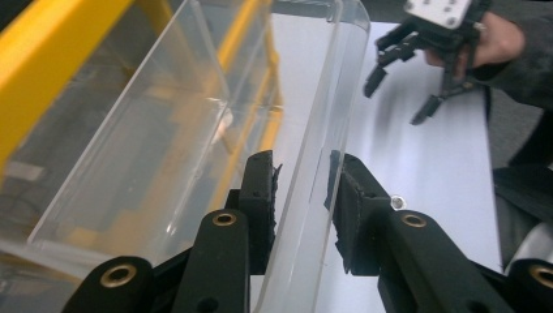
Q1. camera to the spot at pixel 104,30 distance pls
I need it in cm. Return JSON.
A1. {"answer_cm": 10.7}

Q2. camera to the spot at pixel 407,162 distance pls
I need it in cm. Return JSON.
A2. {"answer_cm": 39.6}

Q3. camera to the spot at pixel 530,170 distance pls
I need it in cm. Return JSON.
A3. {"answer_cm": 51.6}

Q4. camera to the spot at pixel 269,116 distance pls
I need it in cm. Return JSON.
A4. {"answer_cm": 40.9}

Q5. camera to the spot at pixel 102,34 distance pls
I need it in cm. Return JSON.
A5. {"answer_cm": 10.6}

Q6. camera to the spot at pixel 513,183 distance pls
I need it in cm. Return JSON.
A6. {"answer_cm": 49.5}

